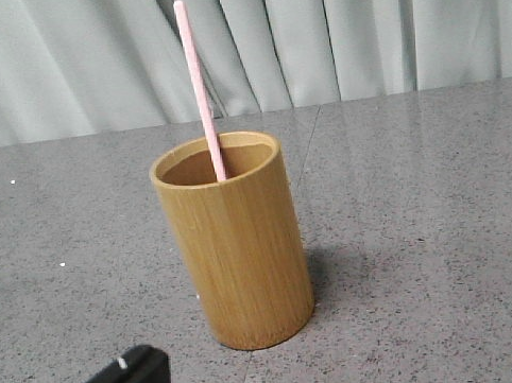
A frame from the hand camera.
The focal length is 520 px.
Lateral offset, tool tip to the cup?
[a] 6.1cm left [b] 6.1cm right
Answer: [a] 6.1cm left
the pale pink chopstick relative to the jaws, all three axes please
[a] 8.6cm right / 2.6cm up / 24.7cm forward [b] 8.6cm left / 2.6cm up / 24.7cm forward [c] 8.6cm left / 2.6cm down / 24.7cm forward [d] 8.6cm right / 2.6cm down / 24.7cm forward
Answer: [b] 8.6cm left / 2.6cm up / 24.7cm forward
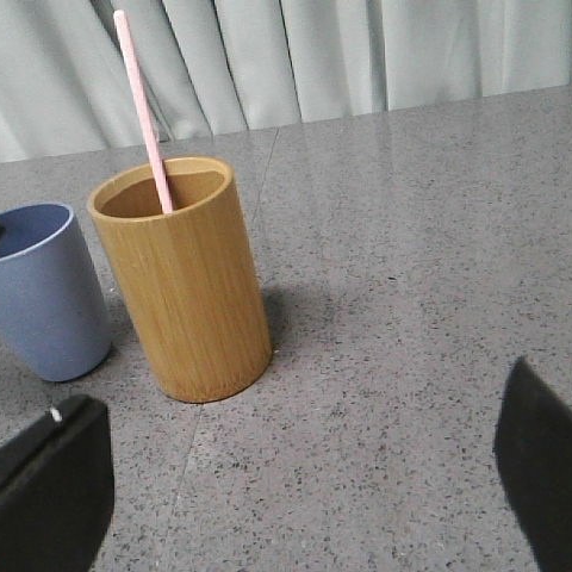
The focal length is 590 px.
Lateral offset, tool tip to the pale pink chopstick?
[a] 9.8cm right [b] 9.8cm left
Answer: [b] 9.8cm left
